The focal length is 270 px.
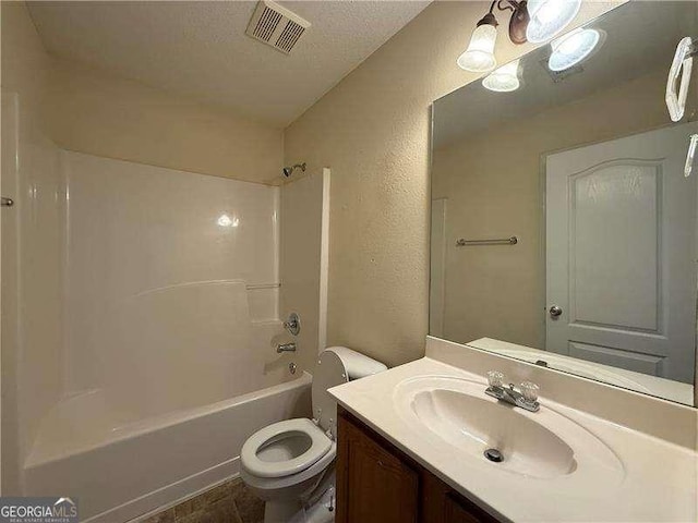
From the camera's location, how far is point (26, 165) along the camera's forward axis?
119 centimetres

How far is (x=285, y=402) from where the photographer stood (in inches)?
66.2

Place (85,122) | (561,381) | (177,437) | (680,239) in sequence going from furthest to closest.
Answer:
(85,122) > (177,437) > (561,381) > (680,239)

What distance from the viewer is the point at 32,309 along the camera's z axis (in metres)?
1.25

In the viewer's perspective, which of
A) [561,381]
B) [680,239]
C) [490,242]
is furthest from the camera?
[490,242]

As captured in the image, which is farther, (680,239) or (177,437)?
(177,437)

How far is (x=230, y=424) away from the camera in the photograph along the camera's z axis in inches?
59.7

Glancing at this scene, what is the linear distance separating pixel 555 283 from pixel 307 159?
1.75 m

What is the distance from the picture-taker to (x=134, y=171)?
1.79 metres

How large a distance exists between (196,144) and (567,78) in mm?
2187

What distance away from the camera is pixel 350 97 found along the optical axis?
164cm

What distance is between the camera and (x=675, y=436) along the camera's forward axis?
2.03ft

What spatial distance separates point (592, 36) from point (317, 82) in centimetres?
140

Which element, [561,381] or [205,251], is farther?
[205,251]

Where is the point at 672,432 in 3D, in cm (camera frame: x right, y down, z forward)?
(74, 39, 62)

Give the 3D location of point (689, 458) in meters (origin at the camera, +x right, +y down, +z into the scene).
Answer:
(0.72, 0.42, 0.57)

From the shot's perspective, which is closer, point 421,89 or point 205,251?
point 421,89

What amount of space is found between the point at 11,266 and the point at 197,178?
1159mm

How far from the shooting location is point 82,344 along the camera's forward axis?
1610 millimetres

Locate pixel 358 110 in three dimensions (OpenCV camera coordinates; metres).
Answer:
(0.05, -0.87, 1.57)

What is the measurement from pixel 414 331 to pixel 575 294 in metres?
0.60

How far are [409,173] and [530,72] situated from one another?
1.75ft

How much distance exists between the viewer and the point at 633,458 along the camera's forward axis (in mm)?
572
